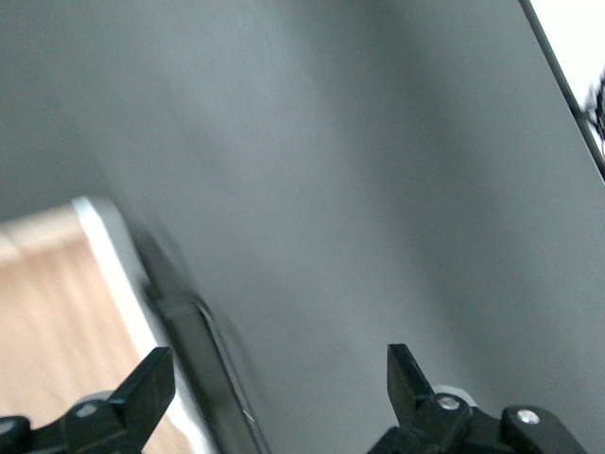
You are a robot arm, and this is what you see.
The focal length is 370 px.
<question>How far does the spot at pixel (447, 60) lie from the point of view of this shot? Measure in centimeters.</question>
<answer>33.3 cm</answer>
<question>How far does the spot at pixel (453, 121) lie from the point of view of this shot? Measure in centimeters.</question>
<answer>34.0 cm</answer>
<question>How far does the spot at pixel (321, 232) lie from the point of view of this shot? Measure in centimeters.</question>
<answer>34.5 cm</answer>
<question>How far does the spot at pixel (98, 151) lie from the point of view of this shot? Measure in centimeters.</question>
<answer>32.4 cm</answer>
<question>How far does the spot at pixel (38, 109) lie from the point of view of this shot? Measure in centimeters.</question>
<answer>31.6 cm</answer>
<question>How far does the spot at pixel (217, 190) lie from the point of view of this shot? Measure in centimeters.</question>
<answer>33.4 cm</answer>
